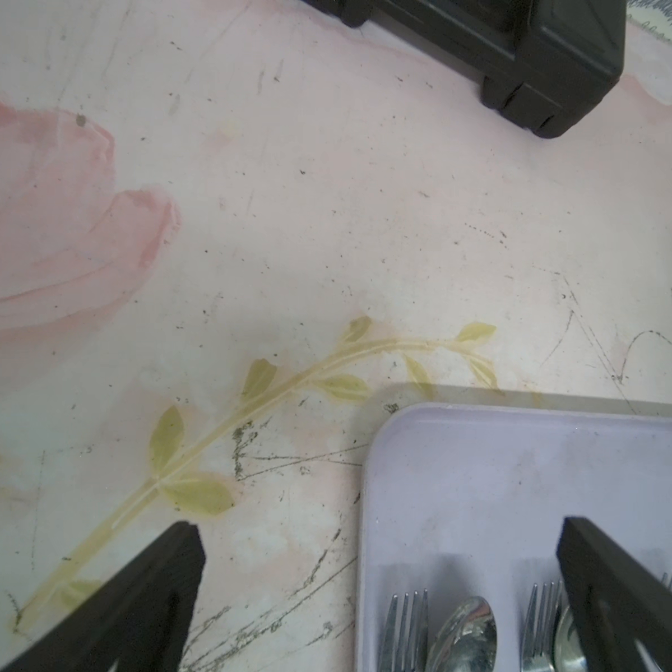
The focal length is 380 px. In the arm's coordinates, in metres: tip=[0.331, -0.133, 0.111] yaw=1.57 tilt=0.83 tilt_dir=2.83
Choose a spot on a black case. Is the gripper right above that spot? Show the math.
Black case: at (546, 47)
Where the gripper would land: (318, 503)
Error right in the image ≈ 0.114 m
Error up in the image ≈ 0.240 m
Image right, in the arm's axes = (cos(yaw), sin(yaw)) = (cos(1.57), sin(1.57)) = (0.001, 1.000)
Image up, in the arm's axes = (-sin(yaw), cos(yaw)) = (-1.000, 0.001)
Move = error right × image right + error up × image up = 0.114 × (0.001, 1.000) + 0.240 × (-1.000, 0.001) = (-0.240, 0.114) m
New position = tip + move = (0.331, -0.133) + (-0.240, 0.114) = (0.091, -0.019) m
Length of the move = √((-0.240)² + 0.114²) = 0.266 m
Lined up (within 0.02 m)? 0.266 ≥ 0.02, so no
